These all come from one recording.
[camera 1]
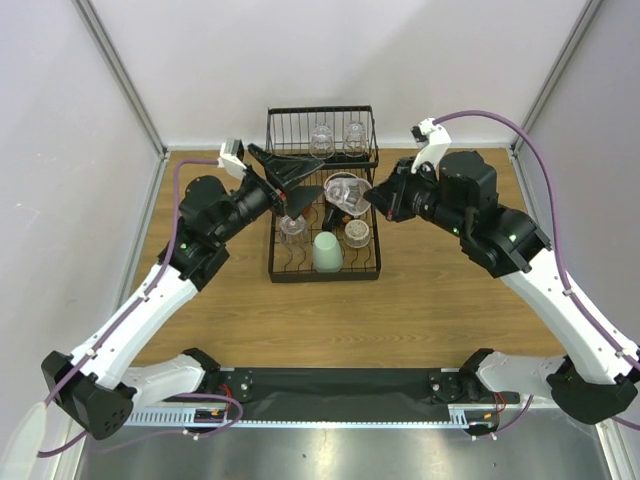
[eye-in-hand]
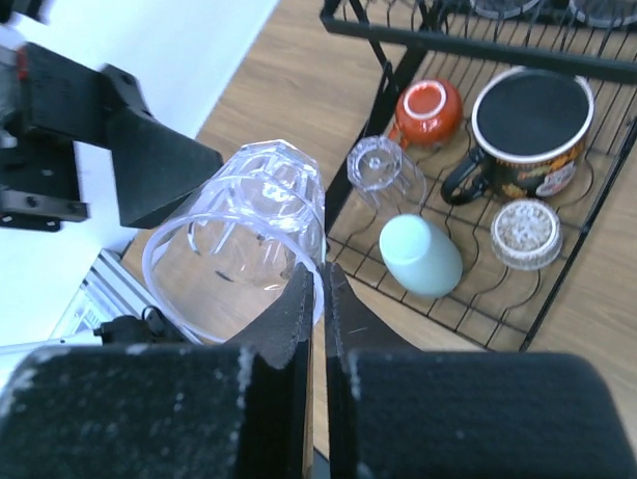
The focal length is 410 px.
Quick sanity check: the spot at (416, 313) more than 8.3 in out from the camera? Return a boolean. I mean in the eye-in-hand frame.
true
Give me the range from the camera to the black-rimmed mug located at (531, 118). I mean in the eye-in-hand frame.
The black-rimmed mug located at (531, 118) sits about 15.9 in away.
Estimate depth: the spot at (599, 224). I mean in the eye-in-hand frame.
18.2 in.
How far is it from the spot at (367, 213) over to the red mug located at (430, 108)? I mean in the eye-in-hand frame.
Around 6.6 in.
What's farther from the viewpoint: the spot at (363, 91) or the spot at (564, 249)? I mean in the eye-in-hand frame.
The farther one is the spot at (363, 91).
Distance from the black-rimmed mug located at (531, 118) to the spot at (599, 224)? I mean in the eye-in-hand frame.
approx 6.3 in
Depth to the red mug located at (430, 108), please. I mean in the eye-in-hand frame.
The depth is 20.8 in.
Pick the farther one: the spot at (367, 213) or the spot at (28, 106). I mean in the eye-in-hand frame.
The spot at (367, 213), it's more distant.
